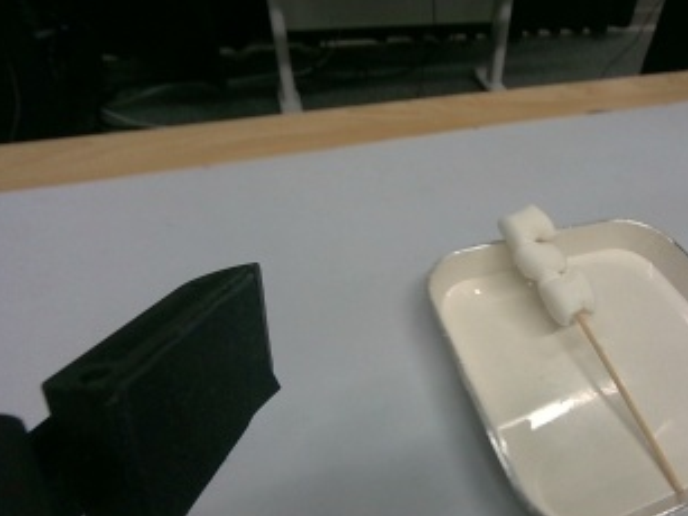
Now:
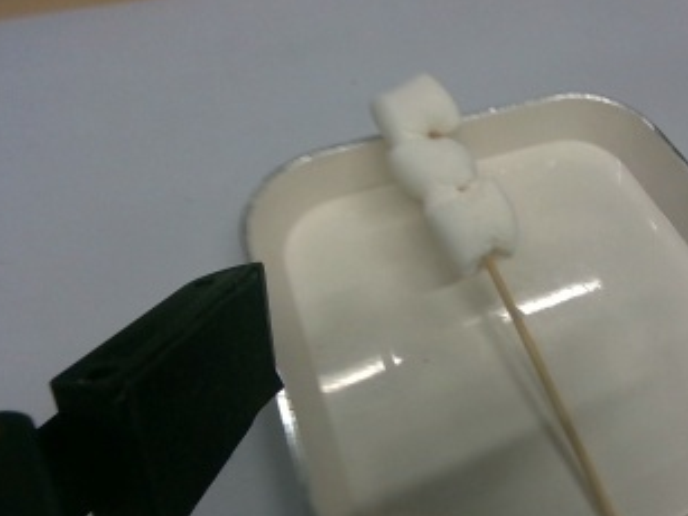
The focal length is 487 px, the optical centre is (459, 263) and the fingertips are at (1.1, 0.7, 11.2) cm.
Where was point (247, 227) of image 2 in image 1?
[429, 291]
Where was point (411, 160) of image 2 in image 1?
[530, 254]
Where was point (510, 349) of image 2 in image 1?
[594, 372]
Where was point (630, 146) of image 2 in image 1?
[658, 254]
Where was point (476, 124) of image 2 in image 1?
[562, 236]
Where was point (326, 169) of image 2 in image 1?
[467, 260]
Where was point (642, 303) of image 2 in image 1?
[674, 349]
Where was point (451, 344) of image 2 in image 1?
[556, 369]
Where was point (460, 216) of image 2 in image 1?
[562, 288]
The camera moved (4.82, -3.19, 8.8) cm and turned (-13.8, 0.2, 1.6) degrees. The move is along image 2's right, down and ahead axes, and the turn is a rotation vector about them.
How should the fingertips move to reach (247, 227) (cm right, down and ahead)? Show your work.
Match in image 1: (429, 291)
Lens distortion: small
Without the rotation = (429, 291) rotated by (13.8, -0.2, -1.6) degrees = (426, 174)
Shift in x = 426 - 247 = 179 px
Pixels from centre = 426 - 459 = -33 px
Depth = (focal length · move right - pixels from centre · move ahead) / shift = (487 · 4.82 - (-33) · 8.8) / 179 = (2347.34 - (-290.4)) / 179 = 2637.74 / 179 = 14.7 cm
Right of the camera = (x - centre x) · depth / focal length = (247 - 459) · 14.7 / 487 = -6.4 cm
Down from the camera = (y - centre y) · depth / focal length = (227 - 263) · 14.7 / 487 = -1.1 cm
From the fingertips = (right, down, depth) - fingertips = (-6.4, -1.1, 14.7) - (1.1, 0.7, 11.2) = (-7.5, -1.8, 3.5) cm
Between the fingers? no
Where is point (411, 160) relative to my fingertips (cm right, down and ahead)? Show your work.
Match in image 1: (530, 254)
Lens distortion: small
Without the rotation = (530, 254) rotated by (13.8, -0.2, -1.6) degrees = (529, 132)
Shift in x = 529 - 411 = 118 px
Pixels from centre = 529 - 459 = 70 px
Depth = (focal length · move right - pixels from centre · move ahead) / shift = (487 · 4.82 - 70 · 8.8) / 118 = (2347.34 - 616) / 118 = 1731.34 / 118 = 14.7 cm
Right of the camera = (x - centre x) · depth / focal length = (411 - 459) · 14.7 / 487 = -1.4 cm
Down from the camera = (y - centre y) · depth / focal length = (160 - 263) · 14.7 / 487 = -3.1 cm
From the fingertips = (right, down, depth) - fingertips = (-1.4, -3.1, 14.7) - (1.1, 0.7, 11.2) = (-2.5, -3.8, 3.5) cm
Between the fingers? no
